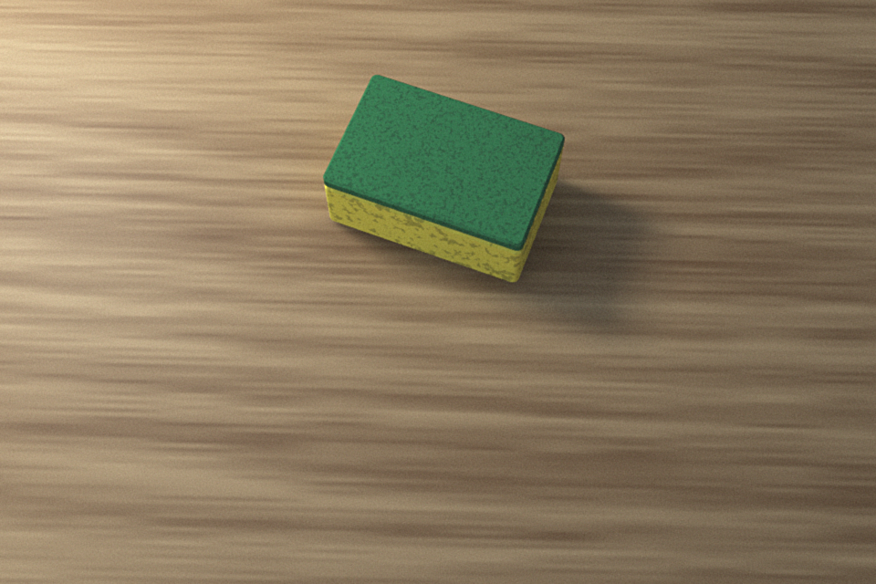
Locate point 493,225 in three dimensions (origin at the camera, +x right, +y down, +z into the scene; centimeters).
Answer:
(2.2, -2.7, 47.2)

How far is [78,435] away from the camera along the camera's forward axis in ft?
1.554

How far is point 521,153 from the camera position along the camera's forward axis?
48.6 centimetres

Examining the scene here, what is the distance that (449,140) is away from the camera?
489 millimetres

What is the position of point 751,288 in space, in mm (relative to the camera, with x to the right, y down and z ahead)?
(134, -1, 501)

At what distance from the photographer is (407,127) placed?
0.492 metres

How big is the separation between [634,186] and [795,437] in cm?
13.0

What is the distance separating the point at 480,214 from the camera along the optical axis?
474 mm

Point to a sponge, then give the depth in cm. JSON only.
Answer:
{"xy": [443, 177], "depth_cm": 48.2}

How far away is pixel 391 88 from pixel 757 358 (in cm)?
19.1

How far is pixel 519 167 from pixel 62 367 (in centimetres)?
20.7

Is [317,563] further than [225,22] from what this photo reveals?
No

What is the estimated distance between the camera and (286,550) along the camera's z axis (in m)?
0.454

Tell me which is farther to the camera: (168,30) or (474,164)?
(168,30)

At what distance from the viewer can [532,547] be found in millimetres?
455

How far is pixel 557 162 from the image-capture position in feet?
1.625

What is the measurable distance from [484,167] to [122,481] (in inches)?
7.62

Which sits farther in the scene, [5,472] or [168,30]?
[168,30]
